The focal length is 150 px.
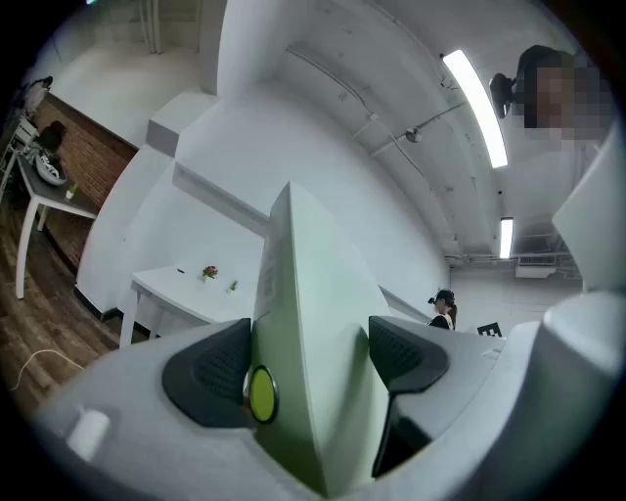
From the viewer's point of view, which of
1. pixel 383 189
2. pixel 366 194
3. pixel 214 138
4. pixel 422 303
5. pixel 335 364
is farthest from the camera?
pixel 422 303

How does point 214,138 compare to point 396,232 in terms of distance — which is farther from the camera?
point 396,232

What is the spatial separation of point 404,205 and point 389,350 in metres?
2.787

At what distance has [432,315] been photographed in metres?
2.814

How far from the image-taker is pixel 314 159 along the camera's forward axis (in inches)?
57.91

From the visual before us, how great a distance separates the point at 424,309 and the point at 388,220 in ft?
7.199

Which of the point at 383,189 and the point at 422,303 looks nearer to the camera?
the point at 383,189

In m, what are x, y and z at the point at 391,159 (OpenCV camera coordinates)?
(1.145, -1.308, 1.829)

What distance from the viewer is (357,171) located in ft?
5.811

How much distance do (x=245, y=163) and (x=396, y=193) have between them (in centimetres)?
223.8

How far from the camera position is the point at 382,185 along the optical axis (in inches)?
79.07

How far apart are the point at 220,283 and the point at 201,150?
46.87 inches

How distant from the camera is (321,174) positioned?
1.500 m

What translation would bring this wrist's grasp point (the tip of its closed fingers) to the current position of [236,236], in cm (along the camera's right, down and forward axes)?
(-71.1, -16.8, 113.8)

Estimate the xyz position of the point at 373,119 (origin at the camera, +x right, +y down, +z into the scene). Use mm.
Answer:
(722, -1572, 1383)

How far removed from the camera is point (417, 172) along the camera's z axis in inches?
70.62

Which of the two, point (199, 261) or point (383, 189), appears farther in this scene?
point (383, 189)

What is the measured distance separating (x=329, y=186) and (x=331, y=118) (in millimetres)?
1106

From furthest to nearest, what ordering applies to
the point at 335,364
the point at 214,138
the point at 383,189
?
the point at 383,189
the point at 214,138
the point at 335,364

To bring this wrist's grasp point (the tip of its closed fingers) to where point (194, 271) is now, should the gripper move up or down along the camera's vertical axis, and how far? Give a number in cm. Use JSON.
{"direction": "down", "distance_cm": 14.1}

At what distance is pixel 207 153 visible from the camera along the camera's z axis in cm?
98.3

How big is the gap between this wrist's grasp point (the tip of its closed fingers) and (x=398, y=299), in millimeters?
2591

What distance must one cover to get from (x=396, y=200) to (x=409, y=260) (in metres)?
1.035

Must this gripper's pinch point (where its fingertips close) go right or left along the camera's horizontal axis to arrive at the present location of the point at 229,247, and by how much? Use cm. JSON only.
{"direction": "left", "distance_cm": 76.1}

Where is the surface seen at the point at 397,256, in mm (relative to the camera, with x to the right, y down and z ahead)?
(1275, 121, 2067)

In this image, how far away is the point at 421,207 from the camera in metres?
2.360

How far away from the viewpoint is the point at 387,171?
2.056m
